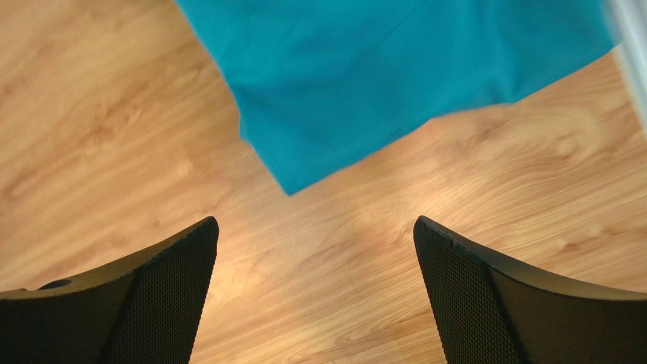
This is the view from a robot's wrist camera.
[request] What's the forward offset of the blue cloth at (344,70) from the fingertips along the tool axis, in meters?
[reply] 0.134 m
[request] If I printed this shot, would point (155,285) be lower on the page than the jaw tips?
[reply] yes
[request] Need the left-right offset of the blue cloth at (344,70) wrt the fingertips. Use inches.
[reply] right 0.8 in
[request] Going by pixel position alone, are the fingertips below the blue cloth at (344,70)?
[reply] yes
